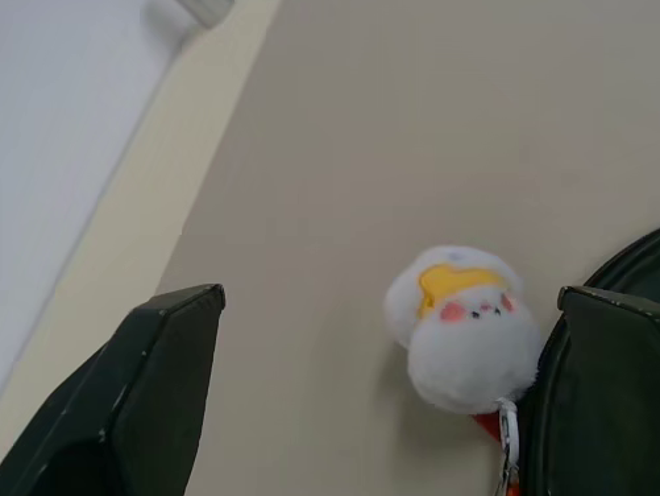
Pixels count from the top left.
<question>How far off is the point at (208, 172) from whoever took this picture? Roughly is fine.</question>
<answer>46 cm</answer>
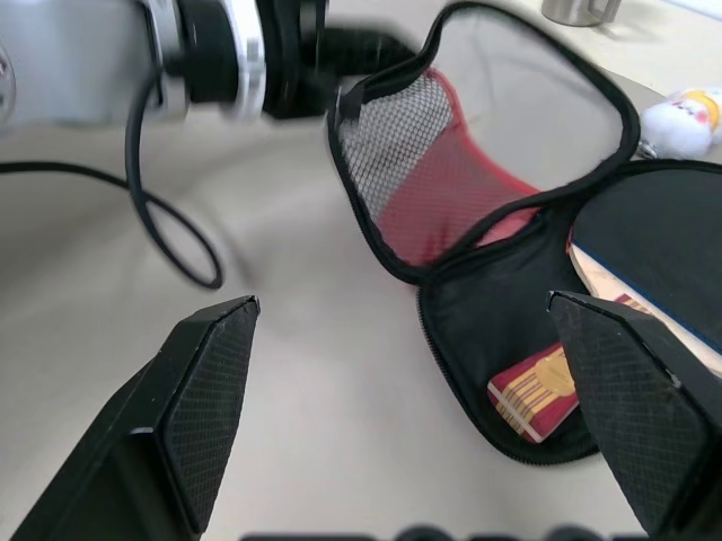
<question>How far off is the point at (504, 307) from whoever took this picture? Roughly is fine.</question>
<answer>25 cm</answer>
